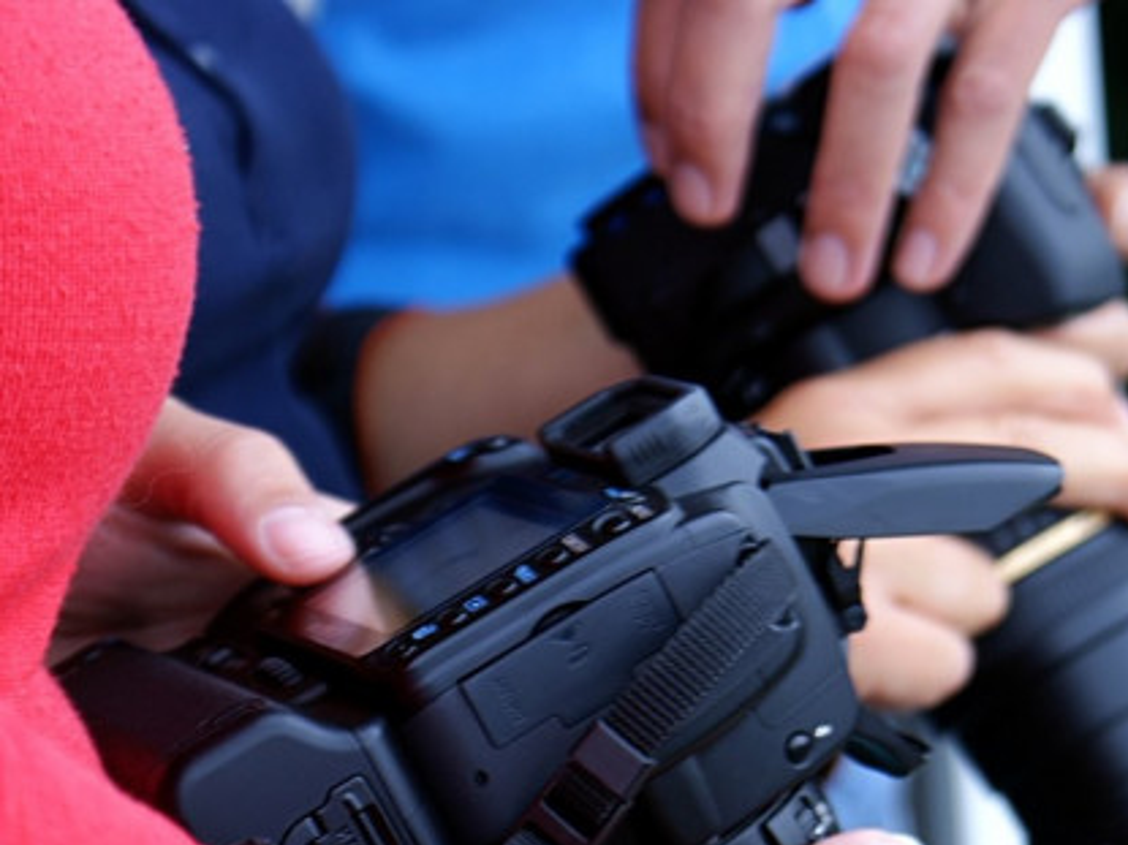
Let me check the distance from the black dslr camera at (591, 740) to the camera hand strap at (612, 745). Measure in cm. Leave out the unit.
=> 0.5
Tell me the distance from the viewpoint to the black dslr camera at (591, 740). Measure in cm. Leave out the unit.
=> 65.1
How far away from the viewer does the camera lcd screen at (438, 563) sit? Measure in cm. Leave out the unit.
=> 68.7
